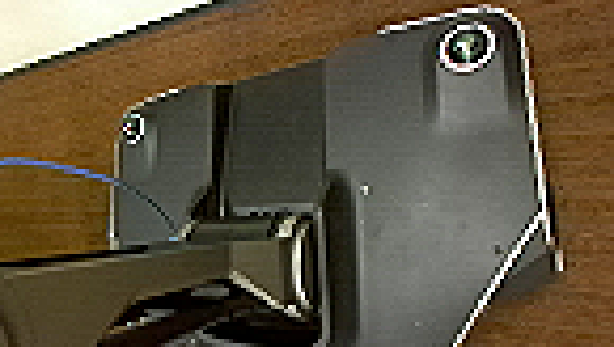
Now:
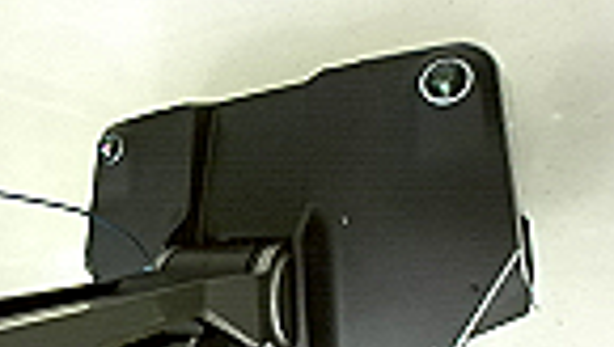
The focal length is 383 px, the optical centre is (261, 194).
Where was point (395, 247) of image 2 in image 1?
[416, 213]
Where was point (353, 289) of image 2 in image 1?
[374, 255]
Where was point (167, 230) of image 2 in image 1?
[192, 201]
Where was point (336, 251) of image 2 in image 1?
[357, 219]
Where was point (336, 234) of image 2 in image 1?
[357, 203]
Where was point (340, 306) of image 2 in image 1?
[362, 272]
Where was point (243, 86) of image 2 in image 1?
[261, 66]
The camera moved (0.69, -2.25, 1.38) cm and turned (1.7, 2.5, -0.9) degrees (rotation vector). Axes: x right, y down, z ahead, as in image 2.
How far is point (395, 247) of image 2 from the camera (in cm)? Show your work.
Same point in image 1: (416, 213)
Lens distortion: small
Corrected for the turn = (416, 213) rotated by (-1.7, -2.5, 0.9) degrees = (397, 226)
Shift in y = 226 - 247 = -21 px
Pixels from centre = 226 - 194 = 32 px
Depth = (focal length × move down - pixels from centre × move ahead) / shift = (383 × (-2.25) - 32 × 1.38) / (-21) = (-861.75 - 44.16) / (-21) = -905.91 / (-21) = 43.1 cm
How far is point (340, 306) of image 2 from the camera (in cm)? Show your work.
Same point in image 1: (362, 272)
Lens distortion: small
Corrected for the turn = (362, 272) rotated by (-1.7, -2.5, 0.9) degrees = (344, 284)
Shift in y = 284 - 306 = -22 px
Pixels from centre = 284 - 194 = 90 px
Depth = (focal length × move down - pixels from centre × move ahead) / shift = (383 × (-2.25) - 90 × 1.38) / (-22) = (-861.75 - 124.2) / (-22) = -985.95 / (-22) = 44.8 cm
